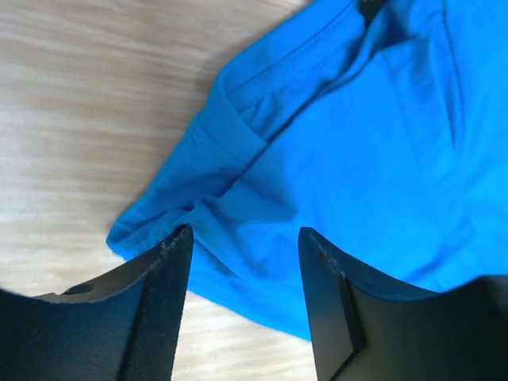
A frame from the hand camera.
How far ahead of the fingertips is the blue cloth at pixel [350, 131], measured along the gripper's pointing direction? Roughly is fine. The blue cloth at pixel [350, 131] is 0.04 metres ahead.
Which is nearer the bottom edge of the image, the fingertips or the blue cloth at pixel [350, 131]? The fingertips are closer to the bottom edge than the blue cloth at pixel [350, 131].
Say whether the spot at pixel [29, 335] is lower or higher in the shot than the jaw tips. The spot at pixel [29, 335] is lower in the shot.
